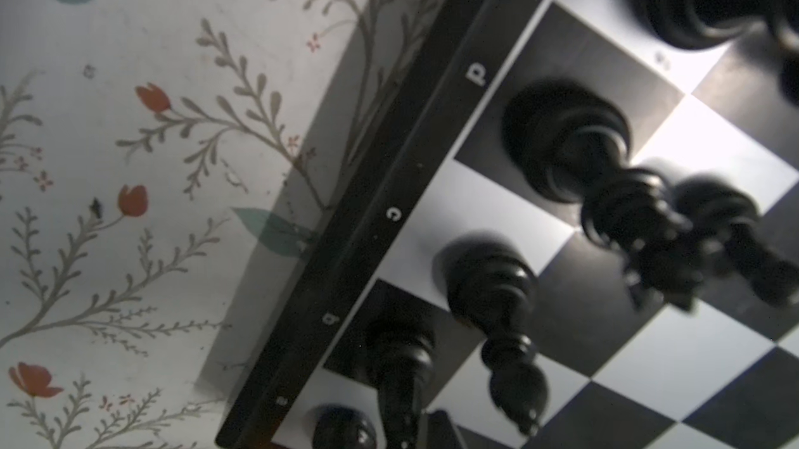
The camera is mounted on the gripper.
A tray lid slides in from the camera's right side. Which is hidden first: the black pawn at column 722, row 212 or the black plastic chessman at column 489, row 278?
the black pawn
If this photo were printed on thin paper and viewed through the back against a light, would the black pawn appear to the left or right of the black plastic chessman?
left
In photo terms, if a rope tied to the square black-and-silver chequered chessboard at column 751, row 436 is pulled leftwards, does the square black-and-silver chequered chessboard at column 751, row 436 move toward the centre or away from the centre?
toward the centre
